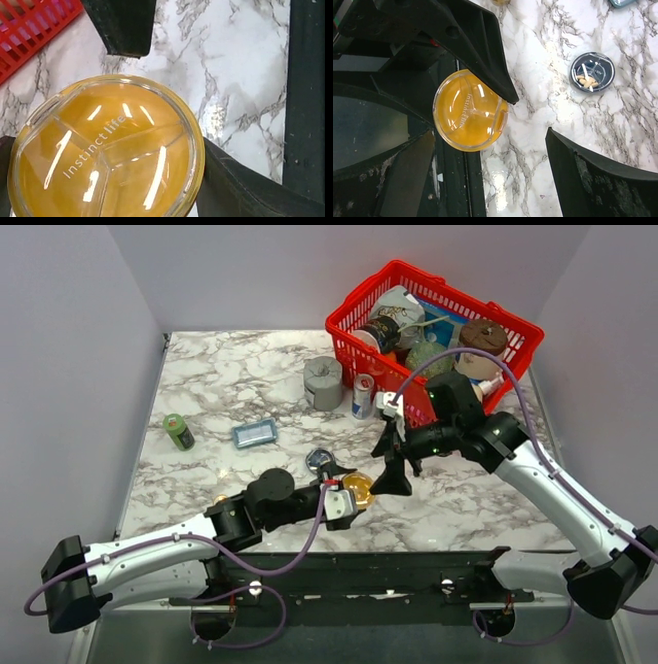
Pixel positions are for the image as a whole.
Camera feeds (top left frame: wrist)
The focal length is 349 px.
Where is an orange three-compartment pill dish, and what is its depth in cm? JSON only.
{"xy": [106, 151], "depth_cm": 13.2}
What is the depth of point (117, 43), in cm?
9.9
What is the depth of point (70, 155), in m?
0.131
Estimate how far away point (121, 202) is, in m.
0.121
